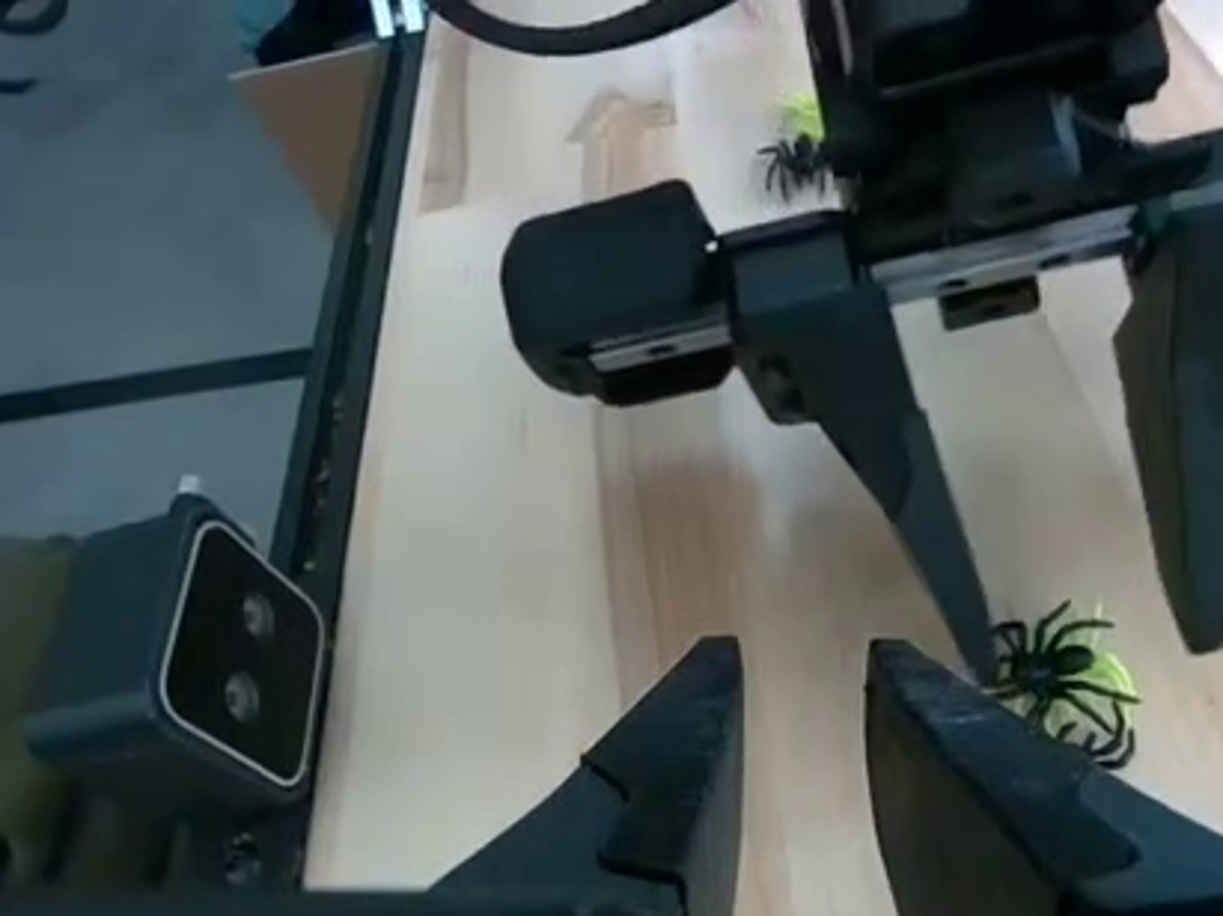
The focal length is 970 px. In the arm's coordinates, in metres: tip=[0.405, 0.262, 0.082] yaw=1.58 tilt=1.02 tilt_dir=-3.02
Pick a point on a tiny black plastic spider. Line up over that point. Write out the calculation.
Tiny black plastic spider: pixel (793, 159)
Going straight down, the gripper lands at: (874, 907)
Offset right in the picture ≈ -0.006 m
Offset up in the picture ≈ 0.230 m
Picture right, in the arm's axes = (cos(yaw), sin(yaw)) = (cos(1.58), sin(1.58)) = (-0.009, 1.000)
Picture up, in the arm's axes = (-sin(yaw), cos(yaw)) = (-1.000, -0.009)
Move = offset right × picture right + offset up × picture up = -0.006 × (-0.009, 1.000) + 0.230 × (-1.000, -0.009) = (-0.230, -0.008) m
Goal = tip + move = (0.405, 0.262) + (-0.230, -0.008) = (0.175, 0.254) m
Length of the move = √((-0.230)² + (-0.008)²) = 0.230 m
Already lined up (within 0.02 m)? 0.230 ≥ 0.02, so no
